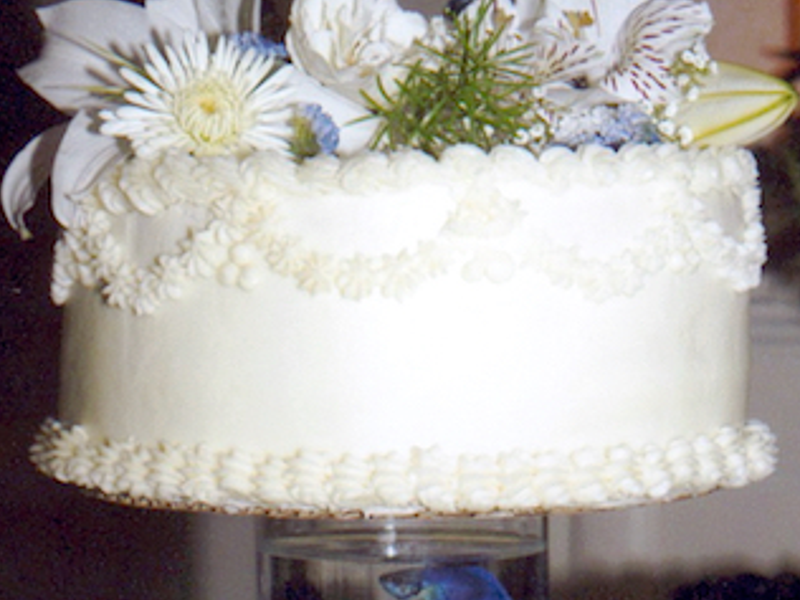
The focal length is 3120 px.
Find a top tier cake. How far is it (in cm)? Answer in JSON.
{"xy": [393, 226], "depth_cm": 105.2}
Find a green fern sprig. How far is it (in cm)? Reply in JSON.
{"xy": [462, 89], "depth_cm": 107.2}
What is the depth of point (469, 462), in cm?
105.5
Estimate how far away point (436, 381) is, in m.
1.055
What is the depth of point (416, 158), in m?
1.048
